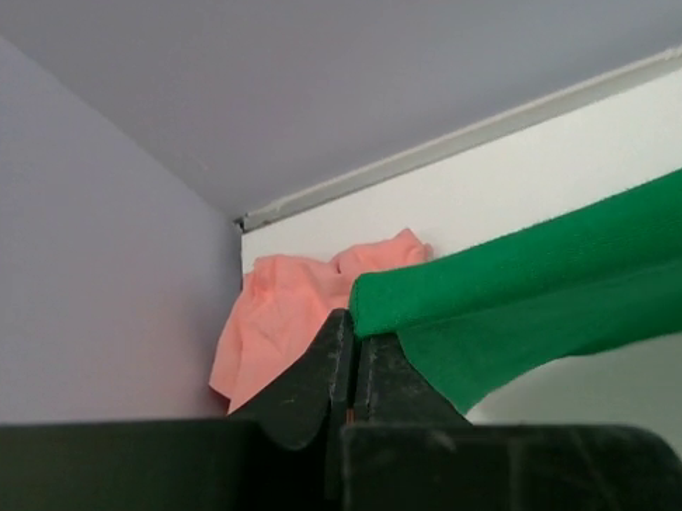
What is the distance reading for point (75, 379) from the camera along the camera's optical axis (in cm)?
49.2

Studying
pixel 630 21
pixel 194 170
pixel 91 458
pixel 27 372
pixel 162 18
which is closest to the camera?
pixel 91 458

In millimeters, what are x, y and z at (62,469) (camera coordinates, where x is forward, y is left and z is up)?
(34, 16, -13)

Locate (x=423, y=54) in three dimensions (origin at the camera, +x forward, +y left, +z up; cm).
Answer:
(61.3, -9.3, 22.7)

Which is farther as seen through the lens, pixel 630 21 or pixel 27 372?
pixel 630 21

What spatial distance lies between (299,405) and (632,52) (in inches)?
28.05

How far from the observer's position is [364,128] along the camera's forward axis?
2.299 ft

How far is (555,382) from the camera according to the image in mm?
513

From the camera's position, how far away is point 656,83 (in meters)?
0.61

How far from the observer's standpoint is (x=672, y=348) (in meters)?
0.48

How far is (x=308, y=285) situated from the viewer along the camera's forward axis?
622mm

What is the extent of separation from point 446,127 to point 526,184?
0.480 ft

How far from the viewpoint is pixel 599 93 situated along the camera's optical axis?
64.6 cm

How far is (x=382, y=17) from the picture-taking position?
568 mm

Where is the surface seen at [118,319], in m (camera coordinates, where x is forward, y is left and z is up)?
(0.560, 0.219, -0.063)

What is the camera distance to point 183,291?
0.67 m

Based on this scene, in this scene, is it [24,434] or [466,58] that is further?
[466,58]

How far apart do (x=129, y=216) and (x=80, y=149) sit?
0.08 meters

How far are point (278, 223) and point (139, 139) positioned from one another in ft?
0.67

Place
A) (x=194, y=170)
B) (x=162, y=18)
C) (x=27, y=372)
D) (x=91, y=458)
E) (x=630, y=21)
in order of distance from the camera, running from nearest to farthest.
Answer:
1. (x=91, y=458)
2. (x=27, y=372)
3. (x=162, y=18)
4. (x=630, y=21)
5. (x=194, y=170)

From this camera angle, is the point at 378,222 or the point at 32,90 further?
the point at 378,222

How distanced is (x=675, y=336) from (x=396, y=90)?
0.40 m

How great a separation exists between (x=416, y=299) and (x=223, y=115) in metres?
0.58
